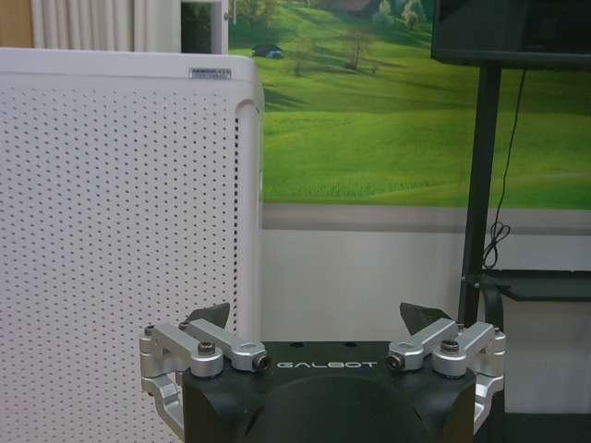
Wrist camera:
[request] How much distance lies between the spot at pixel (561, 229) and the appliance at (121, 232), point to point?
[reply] 50.5 inches
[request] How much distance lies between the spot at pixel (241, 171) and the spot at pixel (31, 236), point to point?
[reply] 15.3 inches
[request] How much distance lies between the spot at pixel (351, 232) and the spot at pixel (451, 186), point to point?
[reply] 13.7 inches
